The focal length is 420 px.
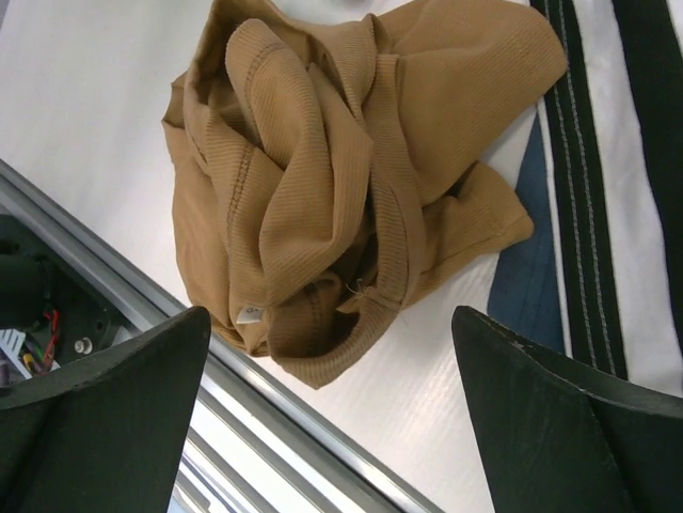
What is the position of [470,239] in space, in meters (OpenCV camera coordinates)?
(0.060, -0.009, 0.195)

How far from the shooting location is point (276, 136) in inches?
6.71

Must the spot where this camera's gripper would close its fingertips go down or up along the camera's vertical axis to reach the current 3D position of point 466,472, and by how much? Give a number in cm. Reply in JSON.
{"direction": "down", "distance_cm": 8.7}

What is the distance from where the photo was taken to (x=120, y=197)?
1.119ft

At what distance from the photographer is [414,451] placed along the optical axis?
0.222 meters

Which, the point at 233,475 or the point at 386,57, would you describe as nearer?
the point at 386,57

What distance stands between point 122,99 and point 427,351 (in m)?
0.319

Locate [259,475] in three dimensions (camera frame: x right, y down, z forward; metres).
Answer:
(-0.052, 0.136, 0.264)

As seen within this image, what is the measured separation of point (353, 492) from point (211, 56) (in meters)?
0.243

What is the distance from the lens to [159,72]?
0.329m

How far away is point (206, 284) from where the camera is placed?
232 mm

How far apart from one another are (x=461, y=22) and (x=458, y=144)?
0.054 metres

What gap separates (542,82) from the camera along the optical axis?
18.0 centimetres

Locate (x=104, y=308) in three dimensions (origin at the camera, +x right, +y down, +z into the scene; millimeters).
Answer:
(-187, 38, 327)

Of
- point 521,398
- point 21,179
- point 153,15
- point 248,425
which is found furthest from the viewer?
point 21,179

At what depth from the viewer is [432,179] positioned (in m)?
0.194

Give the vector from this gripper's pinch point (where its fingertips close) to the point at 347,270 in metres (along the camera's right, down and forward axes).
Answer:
(0.006, -0.016, 0.026)

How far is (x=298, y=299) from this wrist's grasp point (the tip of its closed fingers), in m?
0.022

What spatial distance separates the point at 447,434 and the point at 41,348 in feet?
1.164

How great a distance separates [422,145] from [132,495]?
0.570 ft

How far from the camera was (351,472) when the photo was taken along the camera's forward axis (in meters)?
0.237

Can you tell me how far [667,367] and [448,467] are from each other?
0.369 feet

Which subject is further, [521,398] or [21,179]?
[21,179]

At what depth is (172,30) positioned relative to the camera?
32.6 cm

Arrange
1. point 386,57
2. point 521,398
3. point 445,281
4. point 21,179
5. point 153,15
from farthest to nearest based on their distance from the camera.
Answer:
1. point 21,179
2. point 153,15
3. point 445,281
4. point 386,57
5. point 521,398

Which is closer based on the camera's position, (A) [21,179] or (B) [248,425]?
(B) [248,425]

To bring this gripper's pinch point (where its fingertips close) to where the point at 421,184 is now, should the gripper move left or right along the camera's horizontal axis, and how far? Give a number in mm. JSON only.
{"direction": "right", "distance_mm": 41}
